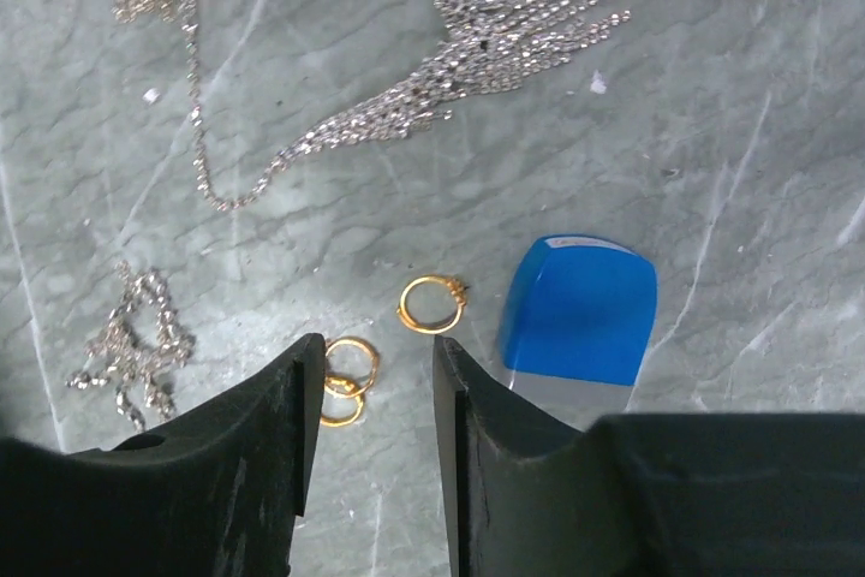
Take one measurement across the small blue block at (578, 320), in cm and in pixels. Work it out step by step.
Actual span: about 4.4 cm
Opposite edges: (571, 377), (589, 239)
Apparent span = sqrt((589 - 571)^2 + (377 - 239)^2) = 139 px
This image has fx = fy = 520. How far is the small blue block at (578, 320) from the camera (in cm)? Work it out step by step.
Distance from the camera = focal length * actual span / apparent span = 520 * 4.4 / 139 = 16.5 cm
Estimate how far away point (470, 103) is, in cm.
15.7
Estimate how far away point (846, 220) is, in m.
0.168
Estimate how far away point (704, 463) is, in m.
0.032
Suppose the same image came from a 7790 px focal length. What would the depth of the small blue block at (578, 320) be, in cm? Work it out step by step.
Distance from the camera = focal length * actual span / apparent span = 7790 * 4.4 / 139 = 246.6 cm
